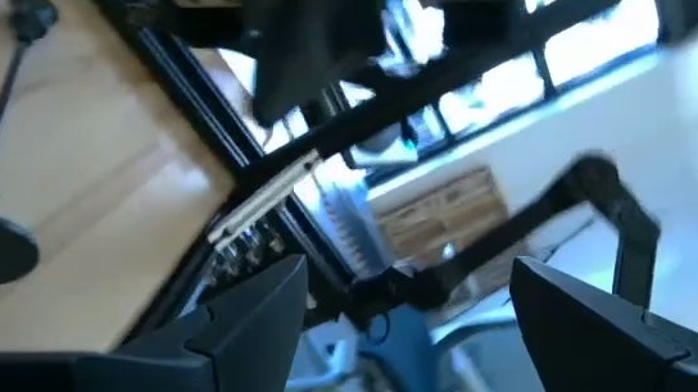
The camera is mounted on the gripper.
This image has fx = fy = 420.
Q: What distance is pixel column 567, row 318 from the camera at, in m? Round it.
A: 0.08 meters
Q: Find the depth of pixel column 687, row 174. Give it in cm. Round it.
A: 283 centimeters
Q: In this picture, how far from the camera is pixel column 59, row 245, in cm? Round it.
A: 30 centimeters
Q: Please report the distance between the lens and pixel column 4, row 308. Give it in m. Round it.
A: 0.26 meters
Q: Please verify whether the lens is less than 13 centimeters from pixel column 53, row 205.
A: no
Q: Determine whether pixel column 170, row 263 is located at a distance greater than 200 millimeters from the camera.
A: yes
